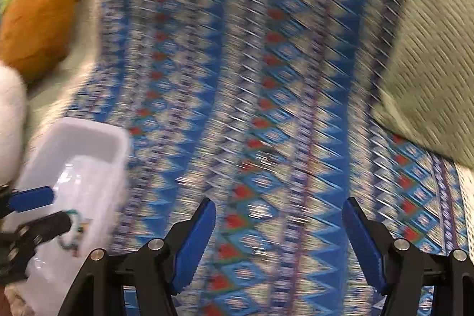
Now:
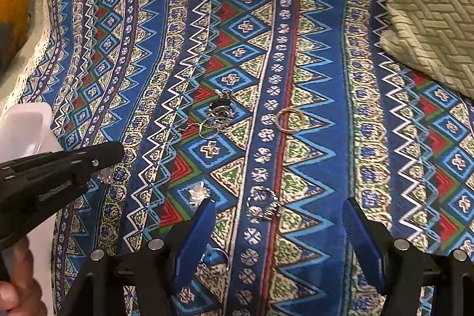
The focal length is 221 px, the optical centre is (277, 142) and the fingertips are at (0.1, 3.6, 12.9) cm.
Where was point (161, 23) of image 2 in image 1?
[216, 81]
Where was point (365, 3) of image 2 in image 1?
[365, 83]
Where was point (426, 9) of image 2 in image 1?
[405, 90]
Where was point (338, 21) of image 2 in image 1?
[345, 98]
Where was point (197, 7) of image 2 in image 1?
[246, 75]
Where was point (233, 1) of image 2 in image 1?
[273, 75]
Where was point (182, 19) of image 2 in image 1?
[233, 81]
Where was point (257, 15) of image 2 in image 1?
[291, 89]
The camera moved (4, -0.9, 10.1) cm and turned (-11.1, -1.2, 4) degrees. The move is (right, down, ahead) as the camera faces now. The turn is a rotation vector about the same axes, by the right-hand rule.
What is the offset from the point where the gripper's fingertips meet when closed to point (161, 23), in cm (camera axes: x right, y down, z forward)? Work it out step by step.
Same point in image 1: (216, 81)
Lens distortion: too large to triangulate
Estimated depth: about 21.3 cm
Right of the camera: about -14.0 cm
Down from the camera: about -14.5 cm
Offset = (right, down, depth) - fingertips = (-14.0, -14.5, 21.3) - (0.1, 3.6, 12.9) = (-14.1, -18.1, 8.4) cm
Would closing now pinch that exact spot? no
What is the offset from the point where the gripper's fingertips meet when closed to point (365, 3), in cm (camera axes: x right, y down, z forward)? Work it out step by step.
Same point in image 1: (365, 83)
Lens distortion: too large to triangulate
Estimated depth: about 19.1 cm
Right of the camera: about 9.7 cm
Down from the camera: about -15.2 cm
Offset = (right, down, depth) - fingertips = (9.7, -15.2, 19.1) - (0.1, 3.6, 12.9) = (9.6, -18.8, 6.2) cm
Would closing now pinch that exact spot? no
